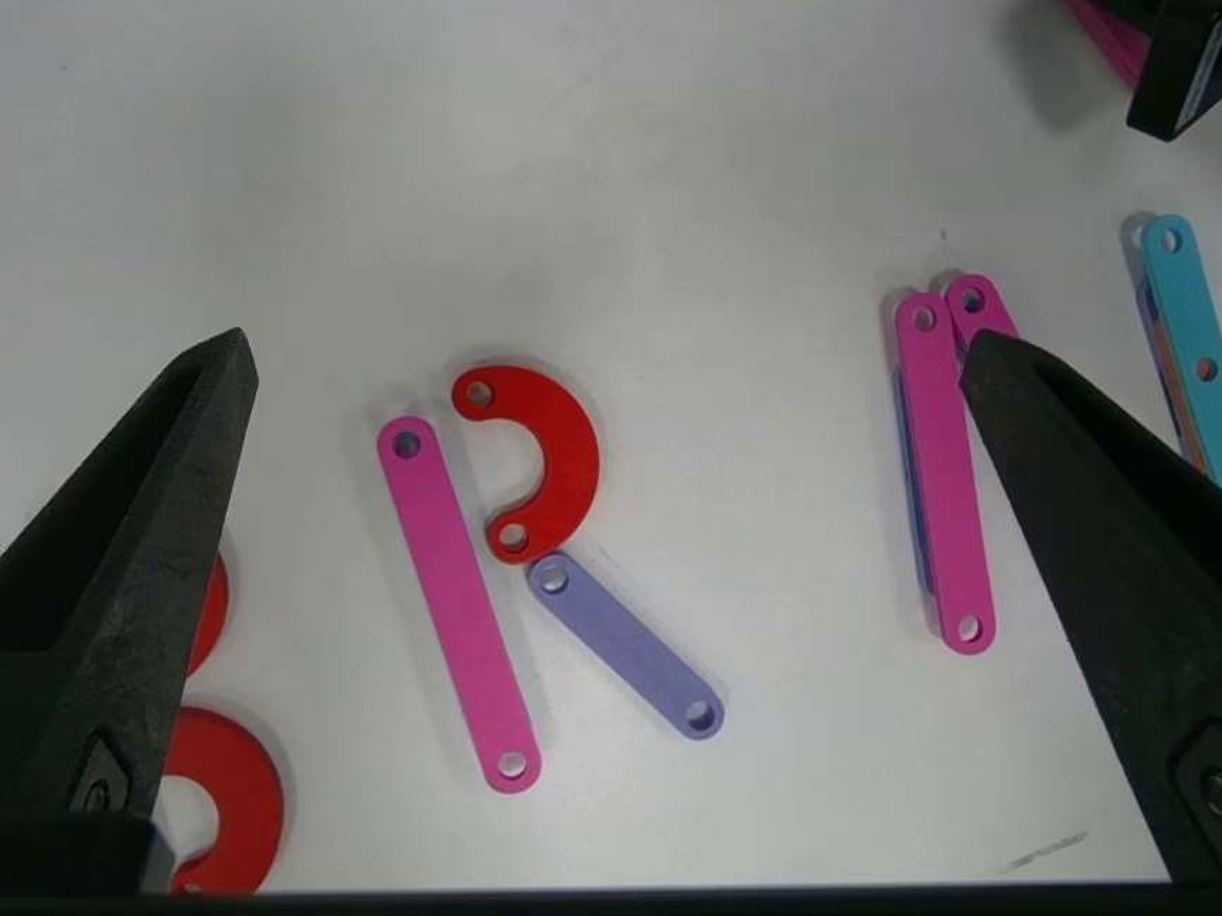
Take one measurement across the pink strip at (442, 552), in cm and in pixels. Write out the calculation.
Physical size ≈ 13.2 cm
Opposite edges: (398, 418), (520, 791)
Apparent size = √((520 - 398)² + (791 - 418)²) = 392 px
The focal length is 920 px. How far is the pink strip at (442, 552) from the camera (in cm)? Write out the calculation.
Depth = focal length × physical size / apparent size = 920 × 13.2 / 392 = 31.0 cm
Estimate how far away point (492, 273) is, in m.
0.321
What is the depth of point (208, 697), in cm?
30.7
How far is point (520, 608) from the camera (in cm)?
31.9
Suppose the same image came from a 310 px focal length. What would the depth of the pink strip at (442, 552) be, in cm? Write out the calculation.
Depth = focal length × physical size / apparent size = 310 × 13.2 / 392 = 10.4 cm
